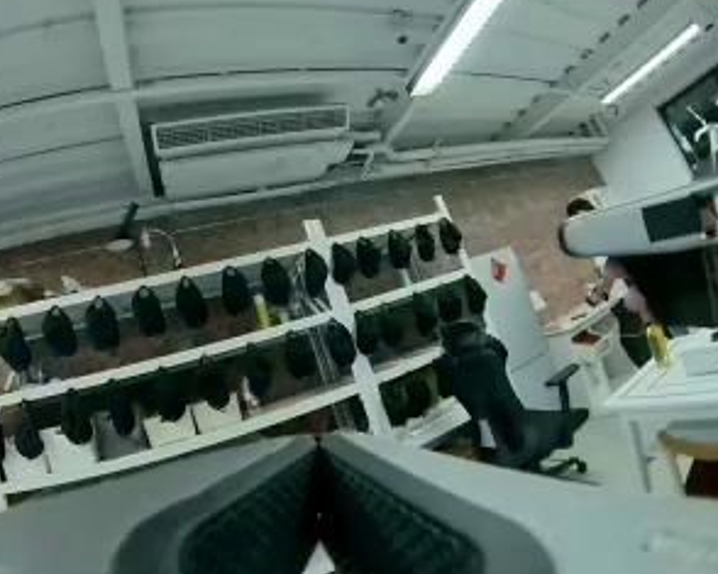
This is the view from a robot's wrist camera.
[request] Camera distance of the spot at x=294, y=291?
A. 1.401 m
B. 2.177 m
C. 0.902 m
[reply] B
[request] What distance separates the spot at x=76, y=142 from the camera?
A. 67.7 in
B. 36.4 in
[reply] A
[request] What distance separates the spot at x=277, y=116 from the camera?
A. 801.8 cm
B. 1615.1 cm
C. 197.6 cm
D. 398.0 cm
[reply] C
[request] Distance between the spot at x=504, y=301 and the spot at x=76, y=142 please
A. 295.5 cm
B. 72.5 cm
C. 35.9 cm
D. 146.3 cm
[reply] A
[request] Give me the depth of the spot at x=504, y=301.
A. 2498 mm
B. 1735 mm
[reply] A
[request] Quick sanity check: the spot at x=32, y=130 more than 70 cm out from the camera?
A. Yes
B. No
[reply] A
